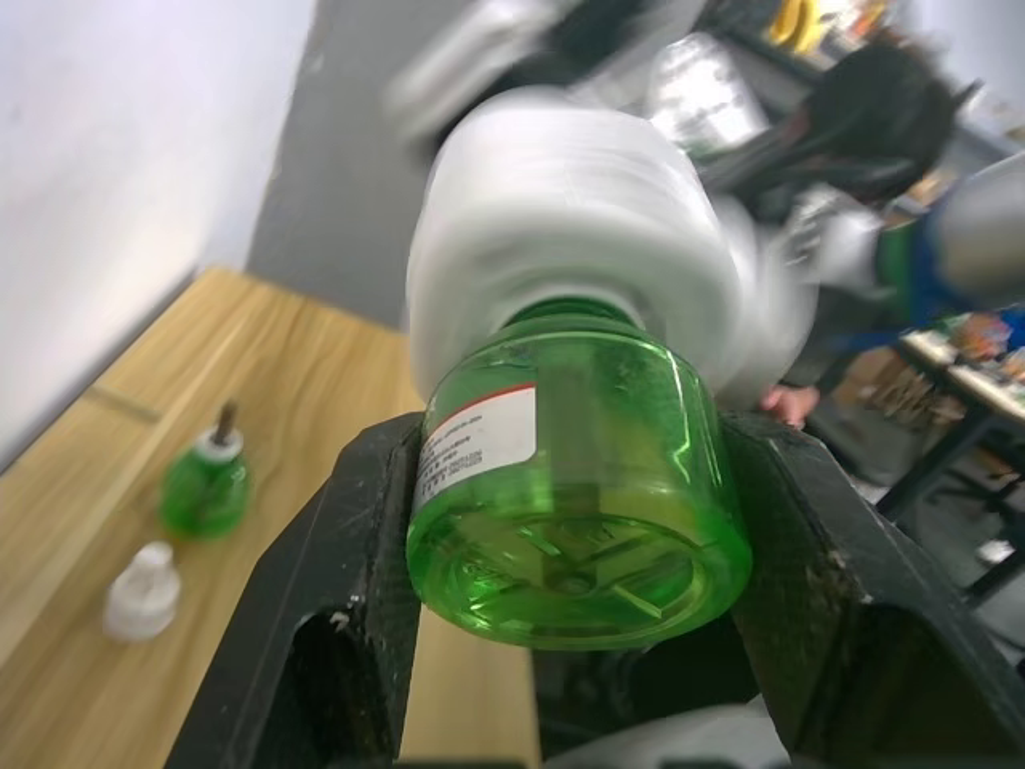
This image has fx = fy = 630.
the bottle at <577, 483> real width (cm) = 4
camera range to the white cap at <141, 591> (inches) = 10
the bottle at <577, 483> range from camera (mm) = 64
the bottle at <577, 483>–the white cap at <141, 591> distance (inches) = 11
